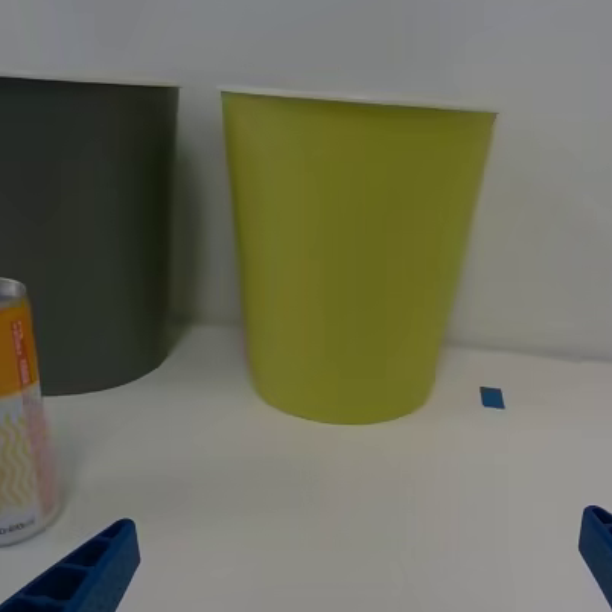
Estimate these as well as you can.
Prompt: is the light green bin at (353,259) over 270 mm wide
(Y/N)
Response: N.

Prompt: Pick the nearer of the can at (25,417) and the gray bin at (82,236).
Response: the can

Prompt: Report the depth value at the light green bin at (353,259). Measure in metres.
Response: That's 0.395 m.

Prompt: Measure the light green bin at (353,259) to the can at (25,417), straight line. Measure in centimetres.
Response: About 21.3 cm apart.

